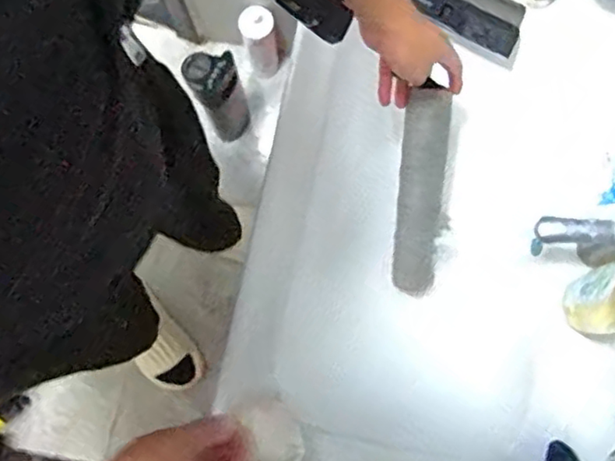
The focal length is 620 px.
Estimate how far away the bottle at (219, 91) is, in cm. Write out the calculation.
Edge pixels: (195, 52), (239, 138)
True span ~ 21.6 cm
Span in pixels = sqrt((239 - 195)**2 + (138 - 52)**2) = 97 px
Distance = focal length * true span / span in pixels = 620 * 21.6 / 97 = 138.1 cm
